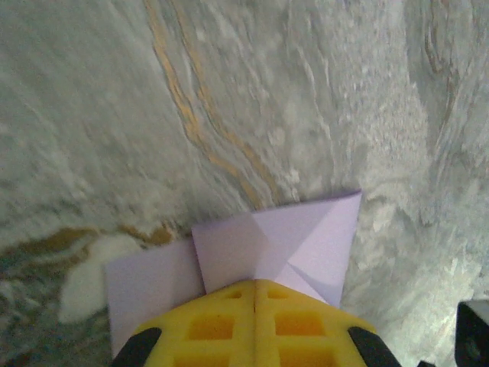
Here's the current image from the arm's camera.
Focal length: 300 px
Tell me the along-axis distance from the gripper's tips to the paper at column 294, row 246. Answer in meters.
approximately 0.015m
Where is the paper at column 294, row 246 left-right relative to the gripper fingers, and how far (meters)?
right by 0.014m
